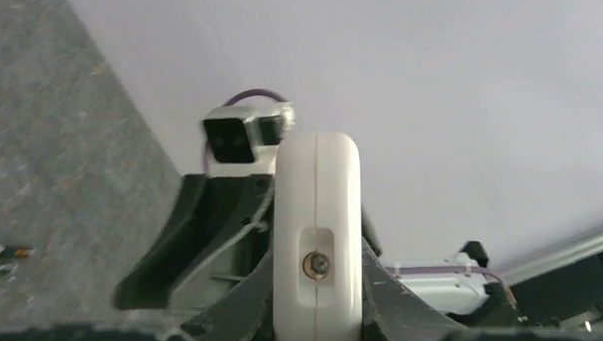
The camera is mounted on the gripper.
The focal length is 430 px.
1. How far away does pixel (251, 293) sit from the point where this was shot, in centimeters? No need to be exact. Say it as you would aloud.
Nine centimetres.
2. How far apart, point to point, are pixel (56, 291) and pixel (491, 117), in centimeters? No need to be exact. Say it as you would aloud.
Sixty-nine centimetres.
3. Which of these two is further from the camera: pixel (444, 112), pixel (56, 291)?
Pixel (444, 112).
